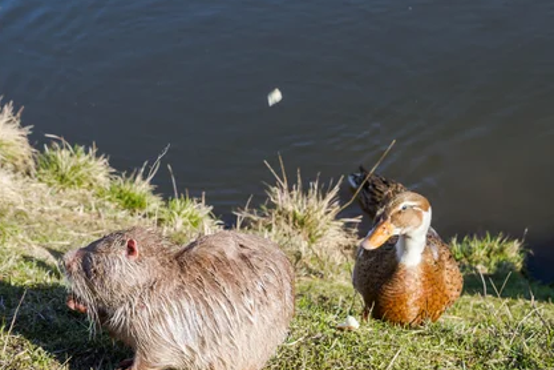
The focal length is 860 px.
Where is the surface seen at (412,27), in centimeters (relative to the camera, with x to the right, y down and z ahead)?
(195, -227, 1239)

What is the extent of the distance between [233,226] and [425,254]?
12.7 feet

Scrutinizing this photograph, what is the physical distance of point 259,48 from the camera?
40.2 ft

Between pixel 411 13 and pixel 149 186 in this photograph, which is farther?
pixel 411 13

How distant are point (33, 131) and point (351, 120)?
4061 mm

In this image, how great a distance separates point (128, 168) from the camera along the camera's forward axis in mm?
10244

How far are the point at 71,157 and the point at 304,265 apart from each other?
276 cm

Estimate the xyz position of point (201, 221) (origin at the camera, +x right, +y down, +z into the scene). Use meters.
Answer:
(-0.73, 0.35, 8.22)

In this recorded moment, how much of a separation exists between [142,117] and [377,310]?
647 centimetres

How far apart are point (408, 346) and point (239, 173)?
243 inches

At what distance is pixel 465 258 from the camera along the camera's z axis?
28.4 feet

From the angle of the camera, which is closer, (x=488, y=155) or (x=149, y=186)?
(x=149, y=186)

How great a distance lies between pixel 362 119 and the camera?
11051mm

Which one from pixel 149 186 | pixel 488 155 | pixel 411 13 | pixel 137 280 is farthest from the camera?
pixel 411 13

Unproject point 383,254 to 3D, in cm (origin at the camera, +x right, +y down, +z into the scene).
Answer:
(70, 46, 568)

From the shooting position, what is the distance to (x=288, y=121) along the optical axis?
36.3ft

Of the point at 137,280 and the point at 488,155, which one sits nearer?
the point at 137,280

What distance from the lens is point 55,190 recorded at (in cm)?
822

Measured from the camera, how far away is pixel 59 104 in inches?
450

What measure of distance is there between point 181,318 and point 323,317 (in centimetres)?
115

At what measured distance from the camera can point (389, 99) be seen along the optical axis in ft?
37.1

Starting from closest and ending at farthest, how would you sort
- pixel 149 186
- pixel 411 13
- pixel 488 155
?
pixel 149 186, pixel 488 155, pixel 411 13

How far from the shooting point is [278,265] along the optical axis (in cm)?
388
